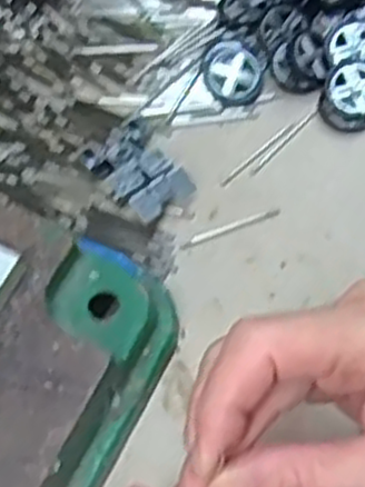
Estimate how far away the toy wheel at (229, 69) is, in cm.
37.9
